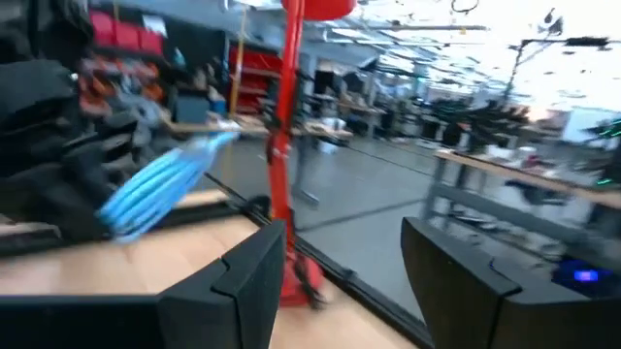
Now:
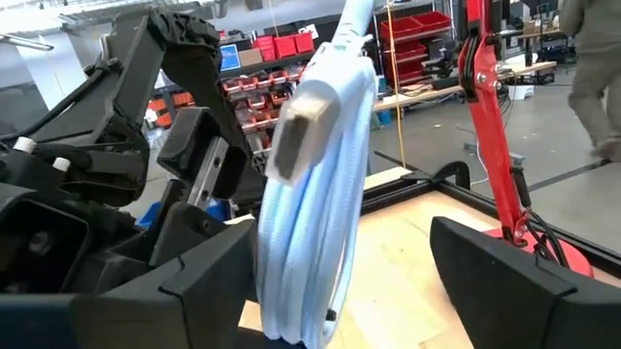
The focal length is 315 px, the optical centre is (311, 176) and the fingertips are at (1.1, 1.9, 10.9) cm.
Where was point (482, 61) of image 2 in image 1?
[279, 142]
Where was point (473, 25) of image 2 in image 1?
[278, 121]
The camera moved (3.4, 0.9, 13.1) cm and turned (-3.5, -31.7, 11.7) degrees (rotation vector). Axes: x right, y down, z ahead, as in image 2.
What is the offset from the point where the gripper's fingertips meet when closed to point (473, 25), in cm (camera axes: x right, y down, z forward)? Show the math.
In image 1: (278, 121)
Lens distortion: small
Without the rotation = (278, 121) rotated by (3.5, 31.7, -11.7) degrees = (447, 84)
Shift in y = 84 − 25 = 59 px
Pixels from centre = 84 − 176 = -92 px
Depth = (focal length × move down − pixels from centre × move ahead) / shift = (315 × 0.9 − (-92) × 13.1) / 59 = (283.5 − (-1205.2)) / 59 = 1488.7 / 59 = 25.2 cm
Right of the camera ≈ 13.1 cm
Down from the camera ≈ -12.3 cm
Offset = (right, down, depth) − fingertips = (13.1, -12.3, 25.2) − (1.1, 1.9, 10.9) = (12.0, -14.2, 14.3) cm
Between the fingers? no
